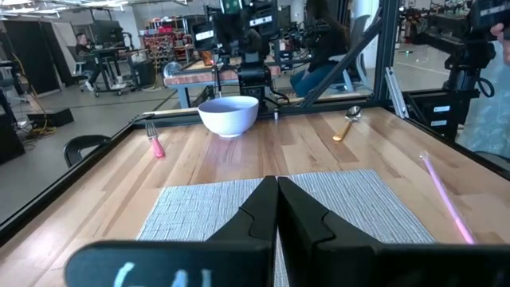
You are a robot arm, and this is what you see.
Query: I want to point straight at the pink stick at column 460, row 226. In my camera view, up or down?
Result: down
Query: How much approach distance remains between the fingertips and the white bowl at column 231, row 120, in cm? Just the number.
Result: 43.6
Query: Is the pink stick at column 460, row 226 right of the gripper or left of it?
Result: right
Query: Is the wooden handle at column 339, row 136 positioned less than 70 cm from the arm's fingertips?
Result: yes
